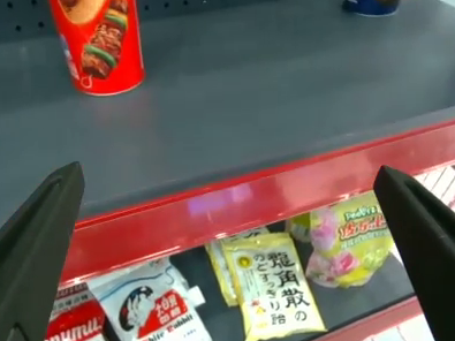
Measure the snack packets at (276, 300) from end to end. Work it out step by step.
True size: about 18.4 cm
Edges: (262, 235), (285, 336)
Apparent size = sqrt((285 - 262)^2 + (336 - 235)^2) = 104 px
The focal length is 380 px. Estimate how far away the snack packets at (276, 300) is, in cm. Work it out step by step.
Distance from the camera = focal length * true size / apparent size = 380 * 18.4 / 104 = 67.2 cm
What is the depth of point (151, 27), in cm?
45.0
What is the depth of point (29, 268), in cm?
8.6
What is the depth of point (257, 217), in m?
0.271
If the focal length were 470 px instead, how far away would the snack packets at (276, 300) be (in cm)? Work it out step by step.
Distance from the camera = focal length * true size / apparent size = 470 * 18.4 / 104 = 83.2 cm
